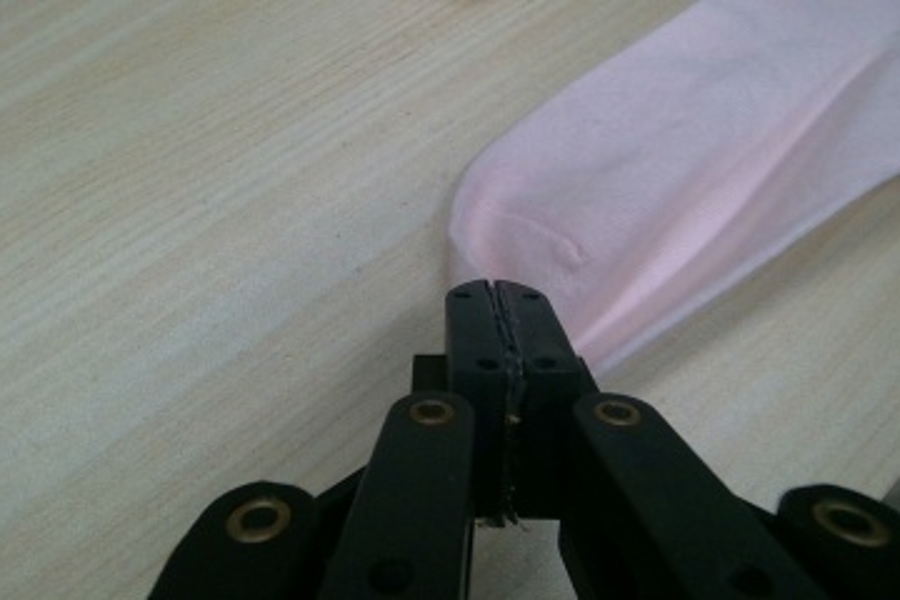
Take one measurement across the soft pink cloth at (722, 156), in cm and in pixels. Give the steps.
Physical size ≈ 6.4 cm
Edge pixels: (650, 38), (781, 251)
Size in pixels = √((781 - 650)² + (251 - 38)²) = 250 px
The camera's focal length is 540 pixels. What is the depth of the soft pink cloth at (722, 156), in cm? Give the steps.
Distance from the camera = focal length × physical size / size in pixels = 540 × 6.4 / 250 = 13.8 cm
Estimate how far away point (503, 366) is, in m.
0.077
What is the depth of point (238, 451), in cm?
10.6
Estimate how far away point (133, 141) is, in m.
0.124
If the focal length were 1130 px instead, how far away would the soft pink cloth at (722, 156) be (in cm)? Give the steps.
Distance from the camera = focal length × physical size / size in pixels = 1130 × 6.4 / 250 = 28.9 cm
